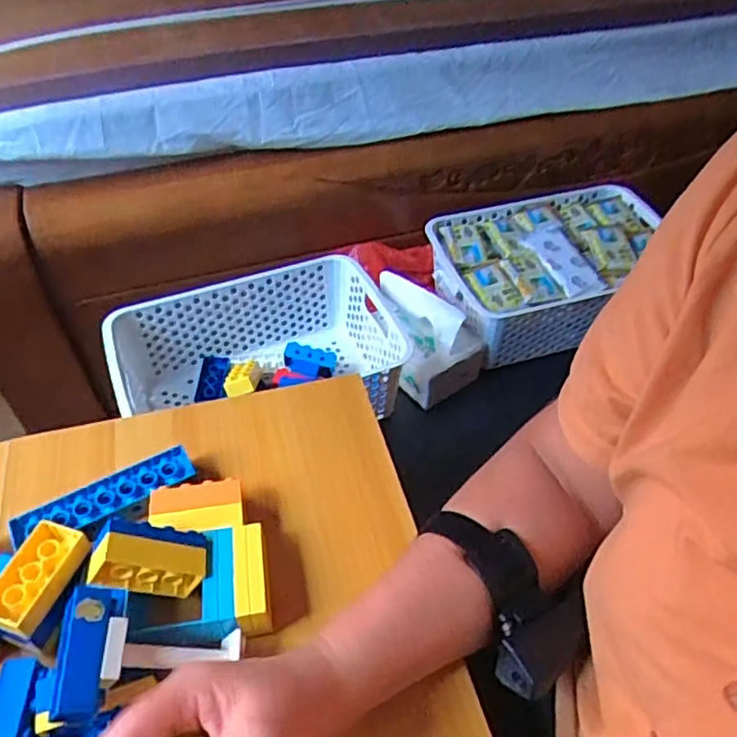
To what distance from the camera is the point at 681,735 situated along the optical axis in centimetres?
28.7

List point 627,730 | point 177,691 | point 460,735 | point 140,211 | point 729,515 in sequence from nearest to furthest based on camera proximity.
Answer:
1. point 729,515
2. point 177,691
3. point 627,730
4. point 460,735
5. point 140,211

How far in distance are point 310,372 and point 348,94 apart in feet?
1.233

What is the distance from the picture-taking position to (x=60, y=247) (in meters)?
0.786

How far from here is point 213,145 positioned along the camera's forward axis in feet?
2.759

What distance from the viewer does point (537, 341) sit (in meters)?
0.822

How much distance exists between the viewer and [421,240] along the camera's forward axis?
954 mm

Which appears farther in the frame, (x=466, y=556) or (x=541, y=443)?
(x=541, y=443)

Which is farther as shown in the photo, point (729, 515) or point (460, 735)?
point (460, 735)

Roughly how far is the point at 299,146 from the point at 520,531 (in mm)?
643

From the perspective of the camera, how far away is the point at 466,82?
882mm

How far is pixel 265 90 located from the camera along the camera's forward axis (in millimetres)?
812

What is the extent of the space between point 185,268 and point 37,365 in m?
0.243

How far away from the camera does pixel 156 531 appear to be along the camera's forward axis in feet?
1.343

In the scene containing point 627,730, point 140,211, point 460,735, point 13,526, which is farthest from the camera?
point 140,211

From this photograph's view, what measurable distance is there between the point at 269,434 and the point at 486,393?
0.405 m

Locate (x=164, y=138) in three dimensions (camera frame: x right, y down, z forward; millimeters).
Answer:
(-262, -295, 818)

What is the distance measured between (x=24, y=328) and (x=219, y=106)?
380mm

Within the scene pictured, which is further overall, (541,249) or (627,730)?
(541,249)

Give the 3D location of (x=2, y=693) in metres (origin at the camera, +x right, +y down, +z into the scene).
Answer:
(-0.211, 0.187, 0.368)

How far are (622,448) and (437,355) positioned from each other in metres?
0.419

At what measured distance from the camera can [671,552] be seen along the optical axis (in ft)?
0.938

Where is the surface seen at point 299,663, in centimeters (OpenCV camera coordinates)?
(-3.6, 15.5, 33.5)
